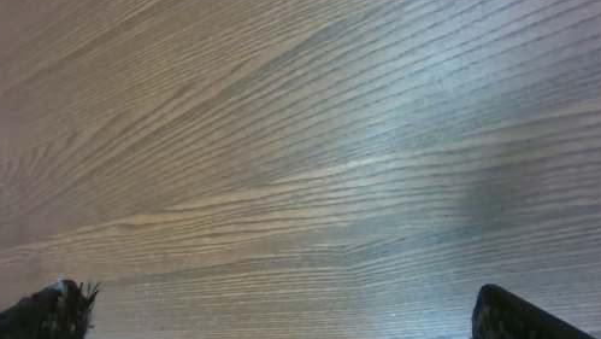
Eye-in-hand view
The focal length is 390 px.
Input: Please determine whether point [51, 115] is closer to the camera than point [376, 319].
Output: Nope.
Input: Okay, point [448, 118] versus point [94, 284]: which one's closer to the camera?
Output: Point [448, 118].
Input: From where the camera stands, is point [570, 200] or point [148, 144] closer?
Output: Point [570, 200].
Input: Estimate the distance that separates point [93, 164] and point [94, 284]. (Unit: metres)
Output: Approximately 0.158 m.
Input: How far from the camera would you say point [93, 164] is (metres)?
Output: Approximately 0.471 m.
Input: Estimate the true distance between point [570, 200] and point [376, 319]. (Unit: metres)
Output: Approximately 0.185 m.
Input: How far do you reckon point [448, 118] is from point [51, 115] (metres)?
Output: Approximately 0.474 m.
